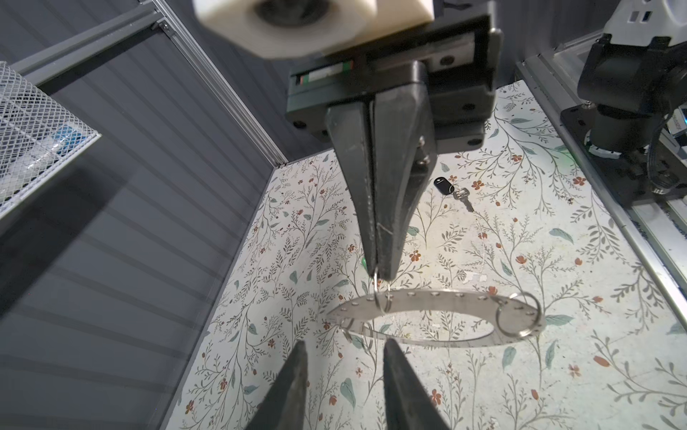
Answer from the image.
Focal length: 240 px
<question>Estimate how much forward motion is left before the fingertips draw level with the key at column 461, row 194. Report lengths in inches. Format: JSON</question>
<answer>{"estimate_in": 13.1}</answer>
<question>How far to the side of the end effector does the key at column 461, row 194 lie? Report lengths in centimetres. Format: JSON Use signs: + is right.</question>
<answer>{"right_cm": 21.3}</answer>
